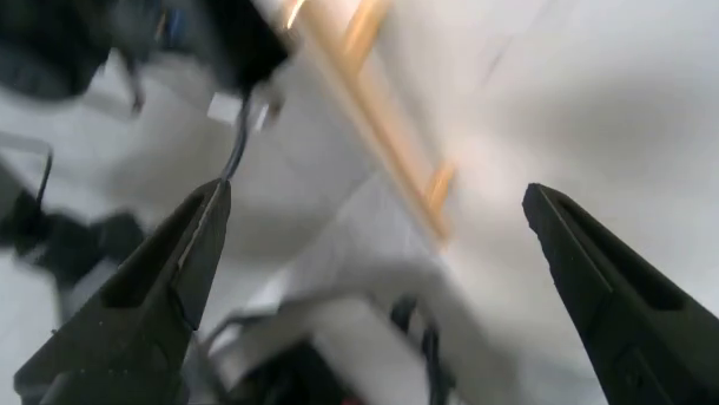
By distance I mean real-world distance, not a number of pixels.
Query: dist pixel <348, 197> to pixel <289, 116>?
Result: 29.0 cm
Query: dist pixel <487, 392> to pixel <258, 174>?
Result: 58.3 cm
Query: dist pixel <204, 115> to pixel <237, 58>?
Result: 54.2 cm
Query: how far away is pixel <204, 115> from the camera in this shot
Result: 66.0 cm
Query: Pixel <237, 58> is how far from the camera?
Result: 17.0 cm
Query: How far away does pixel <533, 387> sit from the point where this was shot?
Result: 63.7 cm
